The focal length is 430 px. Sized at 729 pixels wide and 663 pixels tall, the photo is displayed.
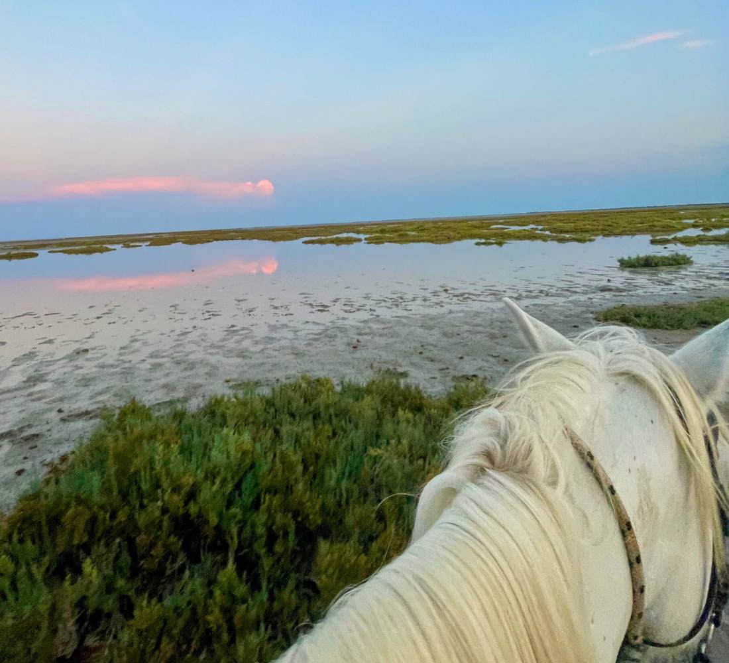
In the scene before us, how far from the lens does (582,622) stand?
0.89 metres

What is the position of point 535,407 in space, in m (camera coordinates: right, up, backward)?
(0.43, -0.19, -1.08)

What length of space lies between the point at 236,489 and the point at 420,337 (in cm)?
642

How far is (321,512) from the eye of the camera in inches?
106

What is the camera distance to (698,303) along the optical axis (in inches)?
407

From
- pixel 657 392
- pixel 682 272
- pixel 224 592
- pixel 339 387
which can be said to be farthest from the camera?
pixel 682 272

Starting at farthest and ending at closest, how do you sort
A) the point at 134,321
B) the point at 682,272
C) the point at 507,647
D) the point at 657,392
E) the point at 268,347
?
the point at 682,272 → the point at 134,321 → the point at 268,347 → the point at 657,392 → the point at 507,647

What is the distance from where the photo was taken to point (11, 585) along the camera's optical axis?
2068 mm

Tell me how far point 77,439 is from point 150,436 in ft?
6.49

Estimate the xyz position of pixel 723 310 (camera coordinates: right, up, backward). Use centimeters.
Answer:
(758, 44, -914)

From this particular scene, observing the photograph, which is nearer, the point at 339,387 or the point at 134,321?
the point at 339,387

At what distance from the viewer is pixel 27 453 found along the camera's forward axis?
14.9 ft

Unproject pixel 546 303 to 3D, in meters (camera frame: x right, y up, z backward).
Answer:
(4.78, 0.72, -11.38)

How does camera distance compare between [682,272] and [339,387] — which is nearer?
[339,387]

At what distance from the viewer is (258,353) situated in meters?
8.02

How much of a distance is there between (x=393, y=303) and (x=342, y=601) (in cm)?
1160

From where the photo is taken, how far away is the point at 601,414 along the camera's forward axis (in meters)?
1.15

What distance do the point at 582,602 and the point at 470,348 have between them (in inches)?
290

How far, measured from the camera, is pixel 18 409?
5.70 meters

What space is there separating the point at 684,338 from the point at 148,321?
11.5 m

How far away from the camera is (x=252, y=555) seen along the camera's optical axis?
2371 mm

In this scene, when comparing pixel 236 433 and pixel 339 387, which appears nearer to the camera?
pixel 236 433

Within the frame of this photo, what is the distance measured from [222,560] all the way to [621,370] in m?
2.17
